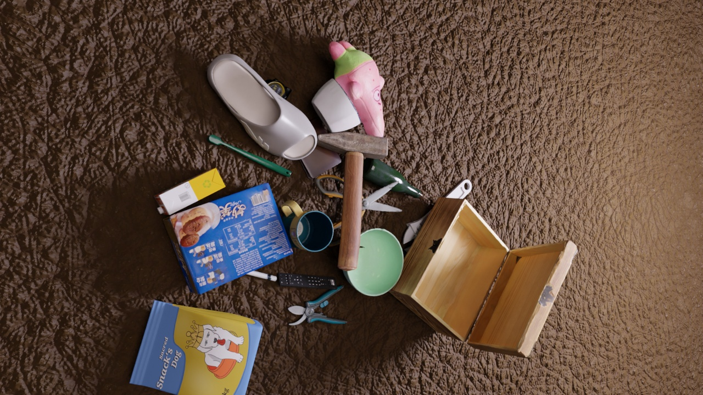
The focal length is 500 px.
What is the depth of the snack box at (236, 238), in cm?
98.1
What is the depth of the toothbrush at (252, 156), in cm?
104.1
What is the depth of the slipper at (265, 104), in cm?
100.2
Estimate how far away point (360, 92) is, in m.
1.08
